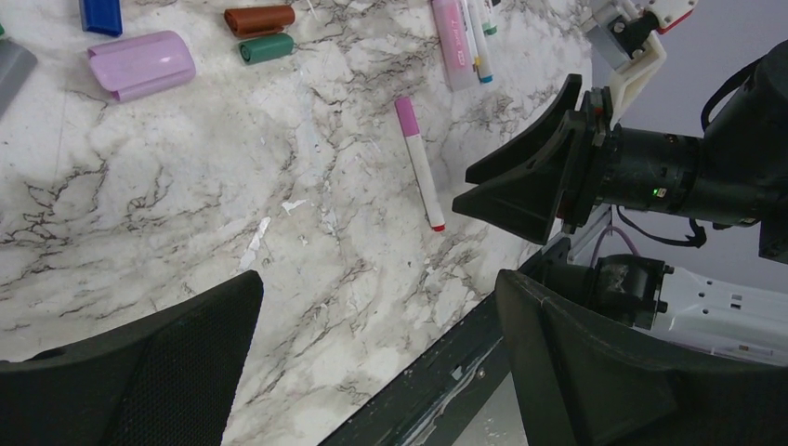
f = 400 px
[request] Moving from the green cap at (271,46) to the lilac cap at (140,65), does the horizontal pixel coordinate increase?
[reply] no
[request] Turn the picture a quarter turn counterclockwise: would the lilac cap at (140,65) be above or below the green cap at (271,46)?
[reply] below
